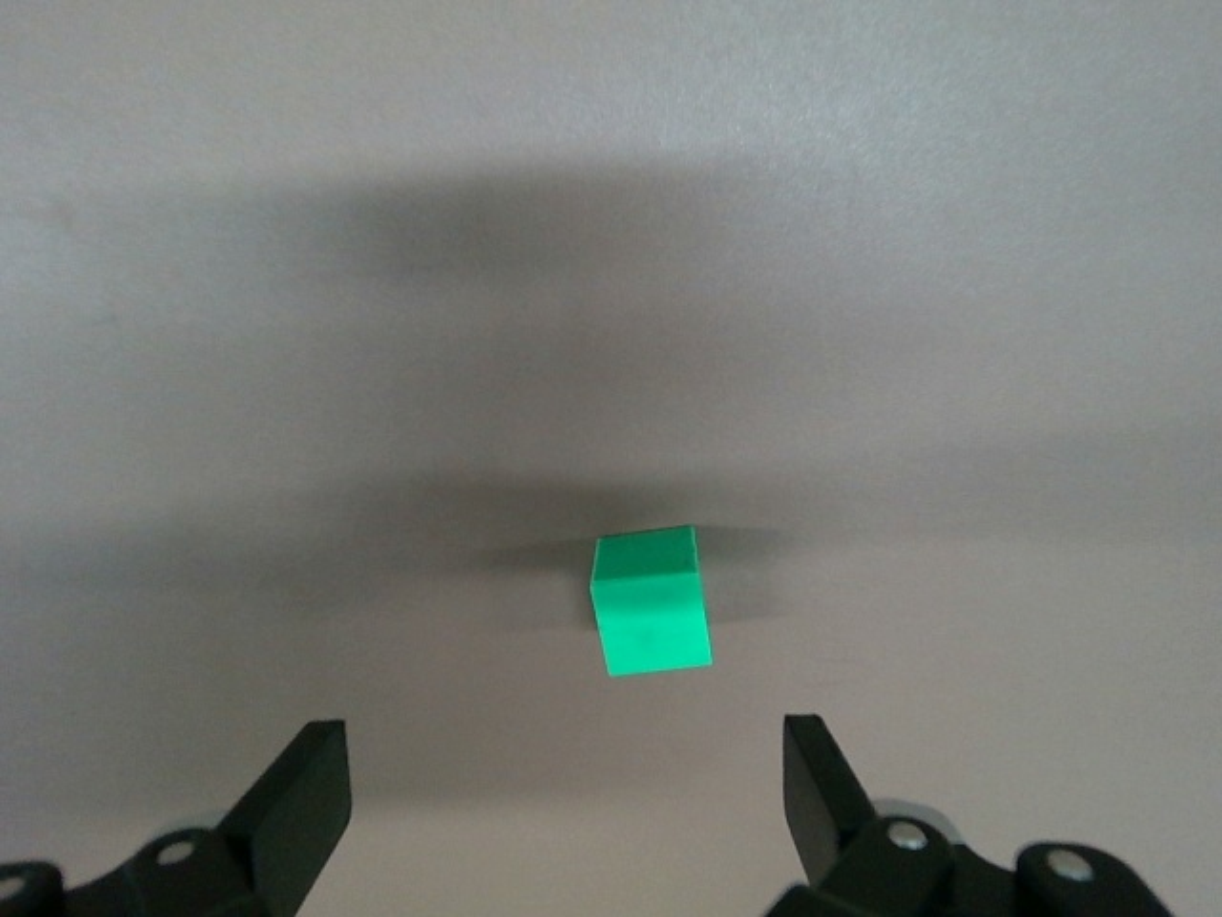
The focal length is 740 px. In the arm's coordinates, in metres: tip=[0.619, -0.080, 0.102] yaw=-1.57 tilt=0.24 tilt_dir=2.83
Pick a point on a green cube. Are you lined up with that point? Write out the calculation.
Green cube: at (646, 593)
Spot straight below the gripper: (605, 523)
Error right in the image: about 0.016 m
Error up in the image: about -0.009 m
Image right, in the arm's axes = (cos(yaw), sin(yaw)) = (cos(-1.57), sin(-1.57)) = (0.001, -1.000)
Image up, in the arm's axes = (-sin(yaw), cos(yaw)) = (1.000, 0.001)
Move = error right * image right + error up * image up = 0.016 * (0.001, -1.000) + (-0.009) * (1.000, 0.001) = (-0.009, -0.016) m
Target = tip + move = (0.619, -0.080) + (-0.009, -0.016) = (0.610, -0.096) m
Length of the move = sqrt((-0.009)^2 + (-0.016)^2) = 0.018 m
Lined up (within 0.02 m)? 0.018 < 0.02, so yes
